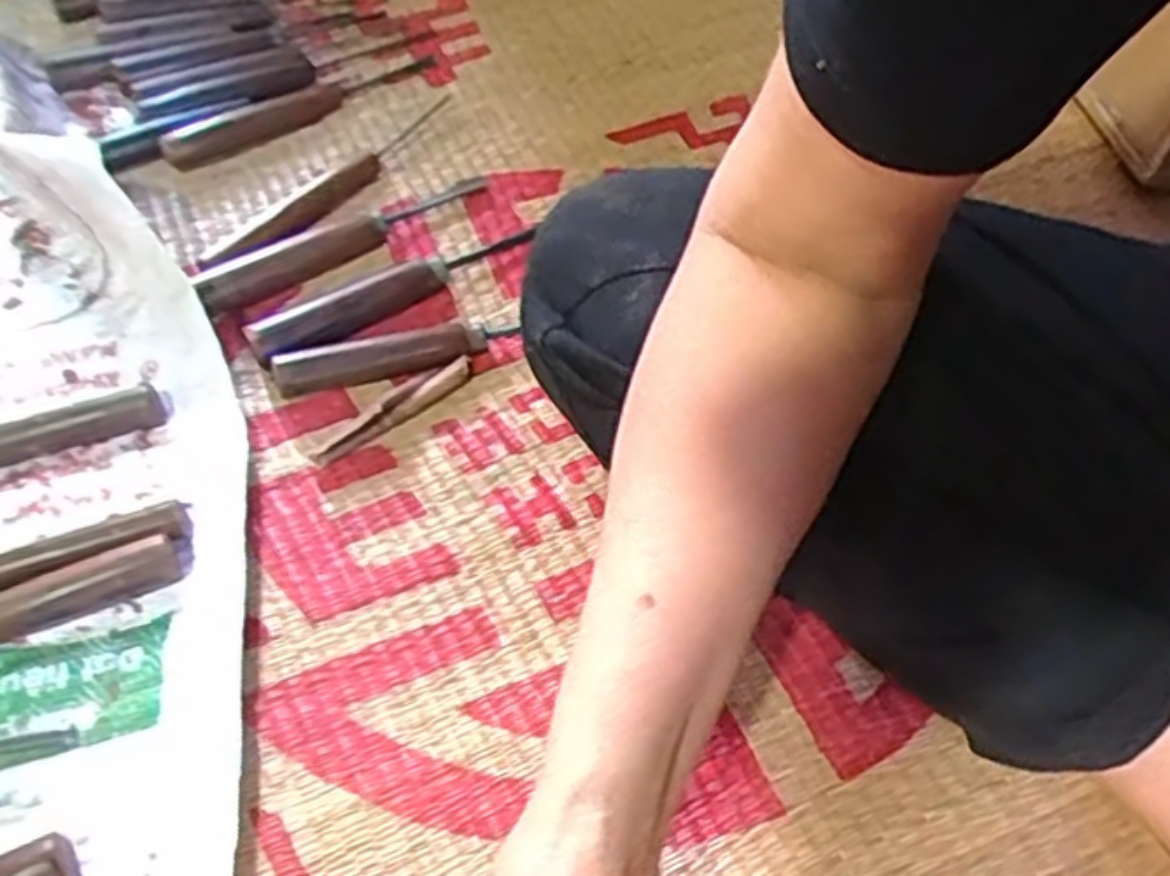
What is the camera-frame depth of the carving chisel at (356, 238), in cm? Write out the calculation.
Edges: (199, 299), (486, 184)
True size parallel to the image plane ≈ 16.8 cm
Size in pixels = √((486 - 199)² + (299 - 184)²) = 309 px
Focal length ≈ 1030 px
Distance = focal length × true size / size in pixels = 1030 × 16.8 / 309 = 56.0 cm
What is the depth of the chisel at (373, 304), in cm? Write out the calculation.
Edges: (252, 349), (533, 236)
True size parallel to the image plane ≈ 16.0 cm
Size in pixels = √((533 - 252)² + (349 - 236)²) = 303 px
Distance = focal length × true size / size in pixels = 1030 × 16.0 / 303 = 54.4 cm
